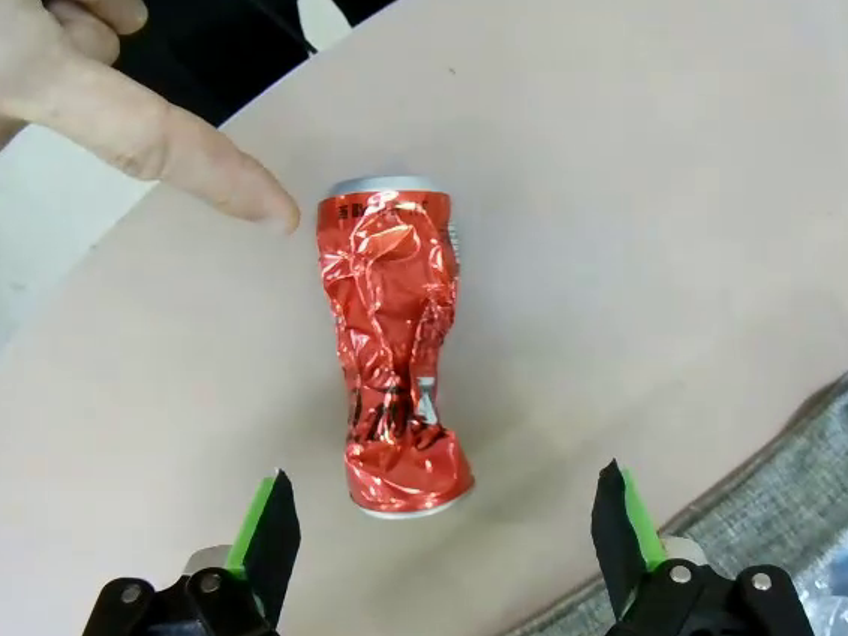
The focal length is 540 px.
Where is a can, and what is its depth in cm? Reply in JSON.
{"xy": [396, 352], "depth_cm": 19.7}
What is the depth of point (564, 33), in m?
0.219
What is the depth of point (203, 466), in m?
0.252
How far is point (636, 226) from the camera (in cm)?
22.6
